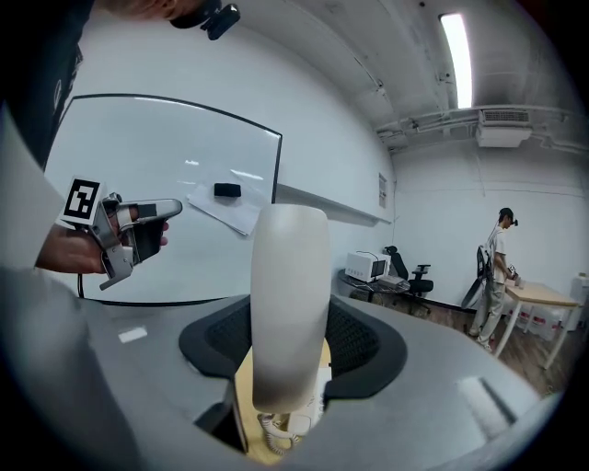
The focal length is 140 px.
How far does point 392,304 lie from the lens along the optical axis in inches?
80.98

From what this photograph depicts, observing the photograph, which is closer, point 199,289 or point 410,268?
point 199,289

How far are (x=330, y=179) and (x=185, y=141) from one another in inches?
45.03

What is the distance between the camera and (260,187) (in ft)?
2.170

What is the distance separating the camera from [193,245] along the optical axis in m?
0.496

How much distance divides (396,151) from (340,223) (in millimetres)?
2457

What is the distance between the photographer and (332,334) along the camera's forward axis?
0.257 feet

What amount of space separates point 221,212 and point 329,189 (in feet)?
3.185

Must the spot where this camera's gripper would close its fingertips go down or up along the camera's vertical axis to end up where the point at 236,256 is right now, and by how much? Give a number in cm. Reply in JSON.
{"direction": "down", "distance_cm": 5.6}

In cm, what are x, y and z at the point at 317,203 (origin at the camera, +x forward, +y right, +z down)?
(135.8, 22.1, -28.7)

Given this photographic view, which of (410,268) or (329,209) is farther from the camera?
(410,268)

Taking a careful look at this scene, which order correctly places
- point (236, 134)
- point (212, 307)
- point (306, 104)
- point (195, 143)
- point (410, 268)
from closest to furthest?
1. point (212, 307)
2. point (195, 143)
3. point (236, 134)
4. point (306, 104)
5. point (410, 268)

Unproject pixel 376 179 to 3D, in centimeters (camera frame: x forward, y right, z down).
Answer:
(195.0, 130.1, -83.9)

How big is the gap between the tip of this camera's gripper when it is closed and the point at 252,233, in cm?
58.5

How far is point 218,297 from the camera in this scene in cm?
56.3

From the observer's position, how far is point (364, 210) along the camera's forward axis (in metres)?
1.685

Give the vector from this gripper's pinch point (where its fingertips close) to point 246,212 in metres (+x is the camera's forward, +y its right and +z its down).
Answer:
(0.517, -0.219, -0.149)

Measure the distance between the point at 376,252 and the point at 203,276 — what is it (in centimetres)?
263.5

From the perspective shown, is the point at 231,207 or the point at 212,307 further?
the point at 231,207

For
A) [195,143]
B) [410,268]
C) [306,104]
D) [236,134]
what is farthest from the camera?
[410,268]

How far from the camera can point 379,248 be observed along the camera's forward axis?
7.854 ft

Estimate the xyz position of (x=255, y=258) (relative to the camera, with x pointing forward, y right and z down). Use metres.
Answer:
(0.084, -0.025, 0.016)

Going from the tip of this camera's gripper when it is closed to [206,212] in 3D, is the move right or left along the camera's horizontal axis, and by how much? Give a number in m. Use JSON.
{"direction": "left", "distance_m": 0.359}

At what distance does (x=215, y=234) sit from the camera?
0.550 m

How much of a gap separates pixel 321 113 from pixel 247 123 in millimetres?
1018

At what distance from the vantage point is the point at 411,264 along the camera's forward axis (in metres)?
2.237

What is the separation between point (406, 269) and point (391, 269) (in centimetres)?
33.9
